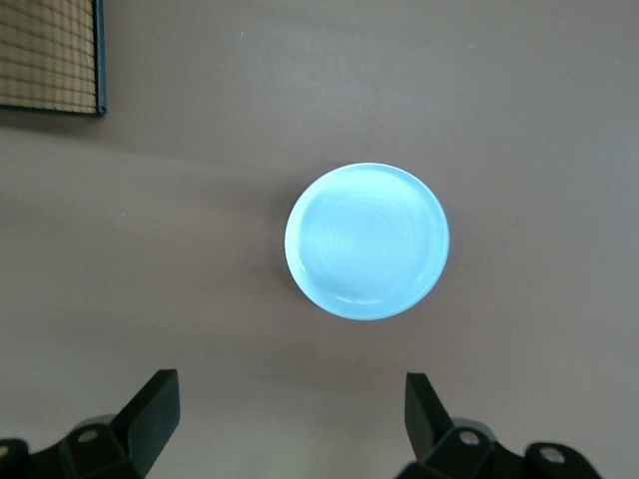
the spot at pixel [199, 39] depth ... 0.40 metres
front-most of the spot at pixel [133, 251], the spot at pixel [237, 16] ... The spot at pixel [237, 16]
estimated depth of the spot at pixel [164, 127] ... 0.43 metres
the spot at pixel [570, 299] camera range ... 0.47 metres
the spot at pixel [256, 150] camera range ... 0.43 metres
